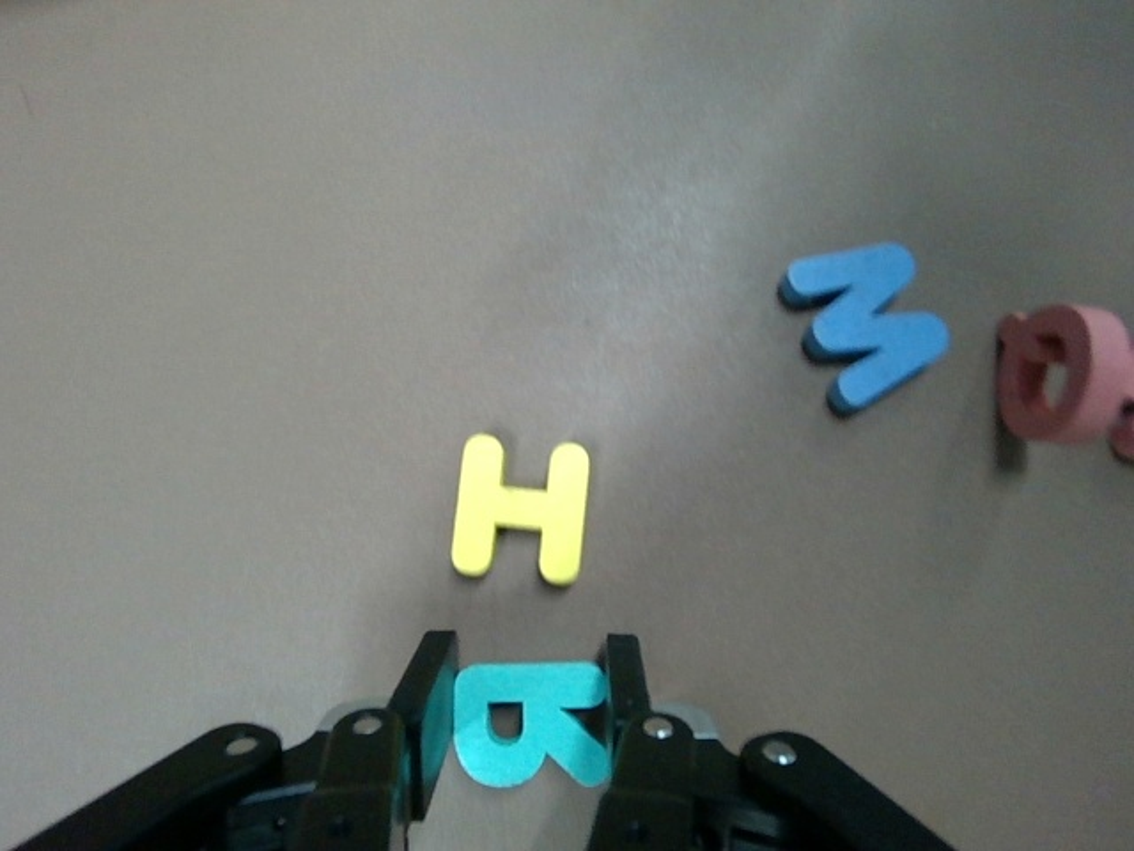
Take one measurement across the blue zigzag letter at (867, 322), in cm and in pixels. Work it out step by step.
Actual size ≈ 3.6 cm
Edges: (836, 253), (897, 385)
Size in pixels = sqrt((897 - 836)^2 + (385 - 253)^2) = 145 px
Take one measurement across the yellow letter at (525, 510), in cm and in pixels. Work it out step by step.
Actual size ≈ 2.9 cm
Edges: (458, 503), (583, 516)
Size in pixels = sqrt((583 - 458)^2 + (516 - 503)^2) = 126 px
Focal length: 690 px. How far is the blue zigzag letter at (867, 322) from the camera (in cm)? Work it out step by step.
Distance = focal length * actual size / size in pixels = 690 * 3.6 / 145 = 17.1 cm
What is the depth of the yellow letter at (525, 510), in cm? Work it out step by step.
Distance = focal length * actual size / size in pixels = 690 * 2.9 / 126 = 15.9 cm
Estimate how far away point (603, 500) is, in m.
0.166
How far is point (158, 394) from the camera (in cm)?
16.8
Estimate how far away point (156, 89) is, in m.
0.180
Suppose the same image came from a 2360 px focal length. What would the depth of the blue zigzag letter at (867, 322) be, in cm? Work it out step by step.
Distance = focal length * actual size / size in pixels = 2360 * 3.6 / 145 = 58.6 cm
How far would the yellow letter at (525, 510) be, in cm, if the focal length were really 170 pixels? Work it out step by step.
Distance = focal length * actual size / size in pixels = 170 * 2.9 / 126 = 3.9 cm
